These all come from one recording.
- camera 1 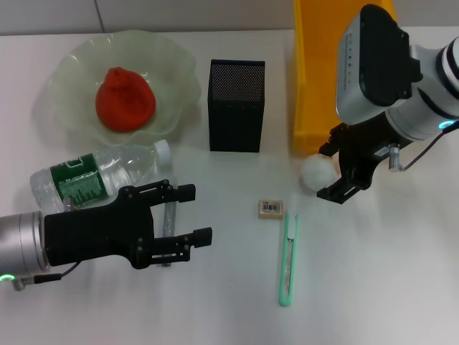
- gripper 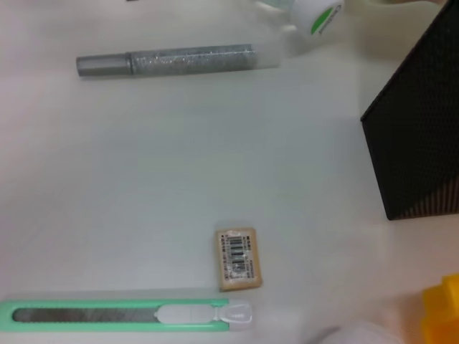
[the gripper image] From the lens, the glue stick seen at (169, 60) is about 277 mm away.
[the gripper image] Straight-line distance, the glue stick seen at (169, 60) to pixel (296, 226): 131 mm.
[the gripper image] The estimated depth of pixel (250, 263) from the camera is 236 mm.
